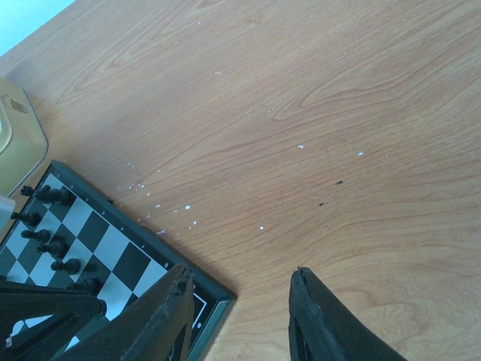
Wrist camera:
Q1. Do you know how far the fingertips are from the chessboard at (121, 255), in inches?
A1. 8.1

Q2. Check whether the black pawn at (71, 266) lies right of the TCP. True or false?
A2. False

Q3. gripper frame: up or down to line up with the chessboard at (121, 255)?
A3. down

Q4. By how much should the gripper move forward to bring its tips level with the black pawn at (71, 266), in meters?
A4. 0.133

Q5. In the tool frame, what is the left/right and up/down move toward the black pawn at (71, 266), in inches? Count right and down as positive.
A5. -6.4, 5.0

